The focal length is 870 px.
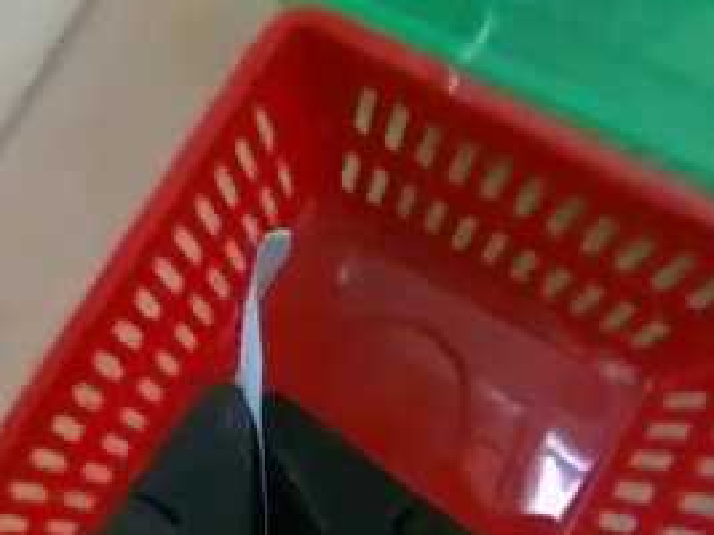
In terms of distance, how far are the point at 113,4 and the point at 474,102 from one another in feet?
0.368

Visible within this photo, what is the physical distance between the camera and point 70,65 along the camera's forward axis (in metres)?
0.216

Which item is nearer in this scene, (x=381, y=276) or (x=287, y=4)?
(x=287, y=4)

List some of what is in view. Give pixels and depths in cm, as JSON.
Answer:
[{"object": "red bin", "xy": [490, 365], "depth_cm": 20.1}]

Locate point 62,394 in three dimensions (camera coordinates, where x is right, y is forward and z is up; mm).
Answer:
(-53, 149, -23)

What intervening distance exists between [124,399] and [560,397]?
0.309ft

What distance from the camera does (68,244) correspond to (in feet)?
0.668

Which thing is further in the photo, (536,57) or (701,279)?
(536,57)

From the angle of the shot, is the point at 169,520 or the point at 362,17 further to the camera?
the point at 362,17

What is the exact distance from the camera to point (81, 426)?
0.162 m

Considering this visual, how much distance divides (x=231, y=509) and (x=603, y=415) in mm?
141

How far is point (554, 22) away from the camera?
22.3cm

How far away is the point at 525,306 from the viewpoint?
0.203 m

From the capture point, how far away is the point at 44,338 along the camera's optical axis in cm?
19.8

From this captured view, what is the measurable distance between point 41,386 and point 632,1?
167 mm

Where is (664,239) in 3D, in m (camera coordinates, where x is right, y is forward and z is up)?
(0.052, 0.163, 0.005)

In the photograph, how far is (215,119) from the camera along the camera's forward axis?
0.155 metres

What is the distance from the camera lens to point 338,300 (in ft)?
0.666
